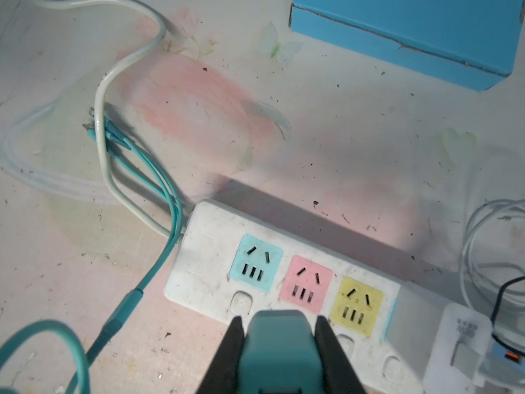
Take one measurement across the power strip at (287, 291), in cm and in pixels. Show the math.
True span ≈ 18.9 cm
Endpoints: (180, 247), (453, 360)
Span in the image = √((453 - 180)² + (360 - 247)²) = 295 px
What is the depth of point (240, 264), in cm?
18.5
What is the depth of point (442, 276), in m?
0.216
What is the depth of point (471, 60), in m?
0.205
